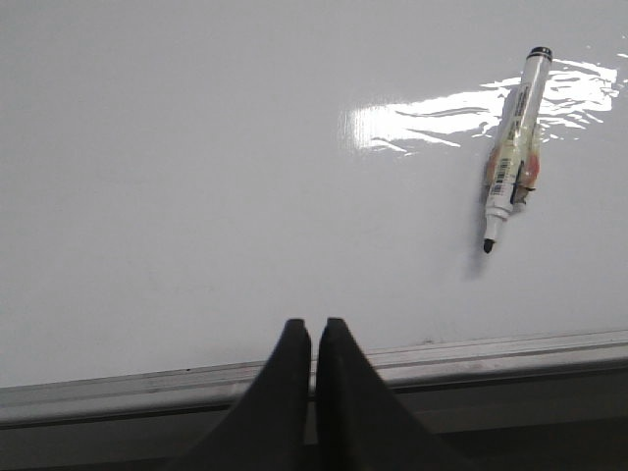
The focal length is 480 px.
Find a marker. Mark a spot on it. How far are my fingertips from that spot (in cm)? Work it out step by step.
Where the fingertips would meet: pixel (313, 353), depth ≈ 11.6 cm
Marker: pixel (513, 161), depth ≈ 28.4 cm
Ahead = object depth - fingertip depth = 28.4 - 11.6 = 16.8 cm
Right of the fingertips ≈ 11.7 cm
Down from the fingertips ≈ -6.5 cm
Total distance = √(ahead² + right² + down²) = √(16.8² + 11.7² + (-6.5)²) = 21.5 cm
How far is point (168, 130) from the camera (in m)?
0.337
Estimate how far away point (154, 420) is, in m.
0.275
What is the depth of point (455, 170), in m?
0.311
